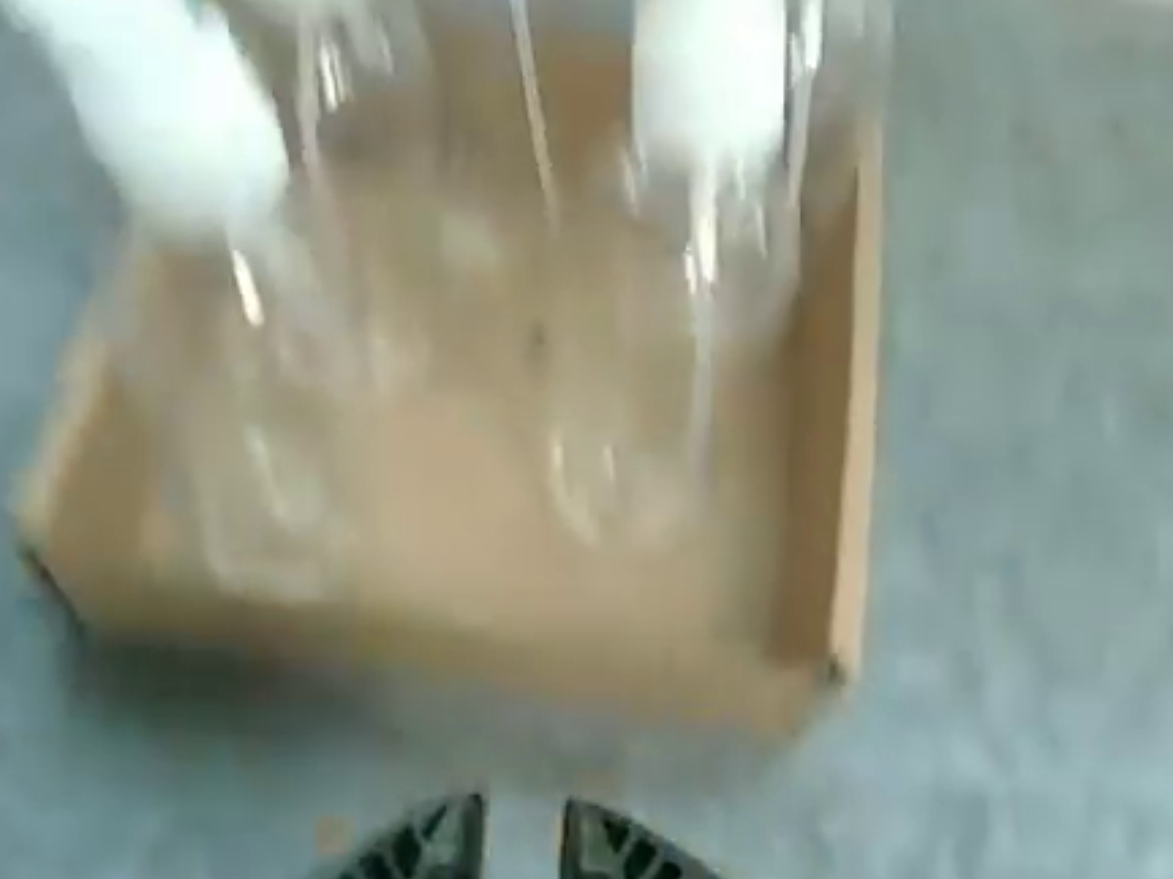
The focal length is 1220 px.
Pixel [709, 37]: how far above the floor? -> Approximately 12.1 cm
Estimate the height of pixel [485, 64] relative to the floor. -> Approximately 3.2 cm
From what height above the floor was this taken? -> Approximately 24.0 cm
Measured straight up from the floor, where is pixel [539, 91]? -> Approximately 2.8 cm
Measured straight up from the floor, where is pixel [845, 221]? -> Approximately 3.2 cm
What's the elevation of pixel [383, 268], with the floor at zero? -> Approximately 0.0 cm
